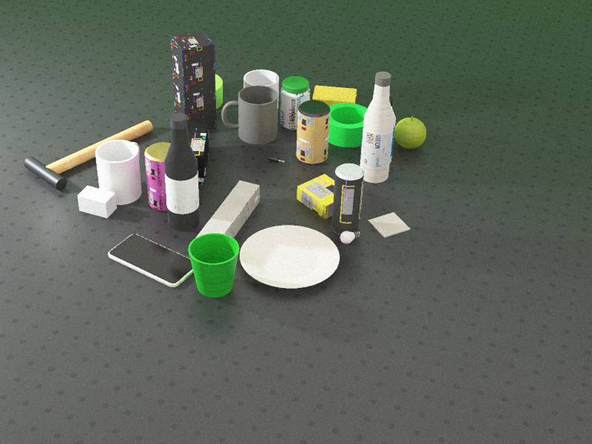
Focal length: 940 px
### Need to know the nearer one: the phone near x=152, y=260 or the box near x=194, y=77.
The phone is closer to the camera.

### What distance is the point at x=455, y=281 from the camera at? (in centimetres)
Roughly 168 cm from the viewpoint.

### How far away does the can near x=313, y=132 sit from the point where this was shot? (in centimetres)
Depth: 191 cm.

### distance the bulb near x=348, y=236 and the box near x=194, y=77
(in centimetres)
Best guess: 51 cm.

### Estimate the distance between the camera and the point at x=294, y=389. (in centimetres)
About 146 cm from the camera.

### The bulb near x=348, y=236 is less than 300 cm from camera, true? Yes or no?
Yes

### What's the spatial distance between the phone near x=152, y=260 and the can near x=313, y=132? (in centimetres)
I'd say 45 cm.

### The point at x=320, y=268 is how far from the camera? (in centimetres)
168 cm, roughly.

